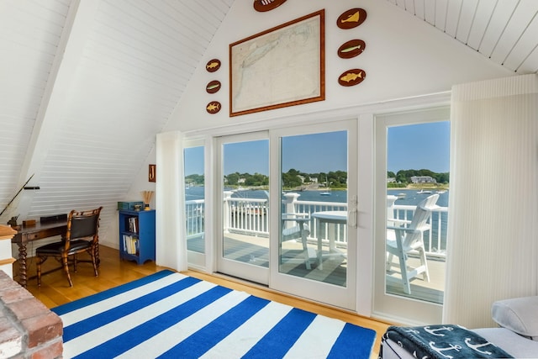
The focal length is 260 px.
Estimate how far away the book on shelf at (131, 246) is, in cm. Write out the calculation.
Endpoints: (130, 235), (130, 254)
Actual size ≈ 29.6 cm
Size in pixels = 254 − 235 = 19 px
Depth = focal length × actual size ÷ size in pixels = 260 × 29.6 ÷ 19 = 405.1 cm
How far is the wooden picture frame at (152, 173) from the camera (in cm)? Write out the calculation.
Endpoints: (152, 164), (152, 182)
Actual size ≈ 28.3 cm
Size in pixels = 182 − 164 = 18 px
Depth = focal length × actual size ÷ size in pixels = 260 × 28.3 ÷ 18 = 408.8 cm
